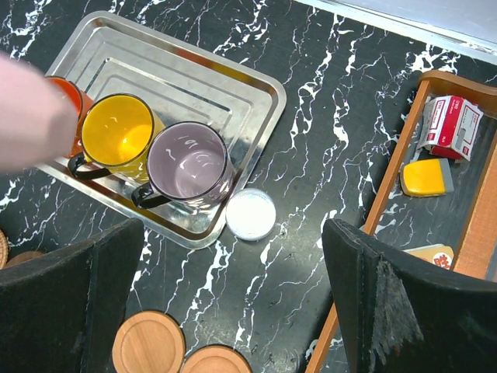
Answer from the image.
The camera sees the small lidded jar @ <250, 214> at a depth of 14 in.
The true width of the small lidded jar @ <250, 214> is 2 in.
